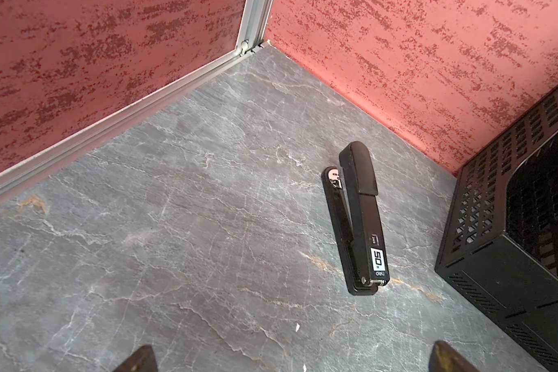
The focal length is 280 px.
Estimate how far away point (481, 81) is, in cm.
41.6
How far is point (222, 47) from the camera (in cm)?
47.8
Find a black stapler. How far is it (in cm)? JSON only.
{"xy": [359, 220], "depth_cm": 27.0}
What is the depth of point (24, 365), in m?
0.160
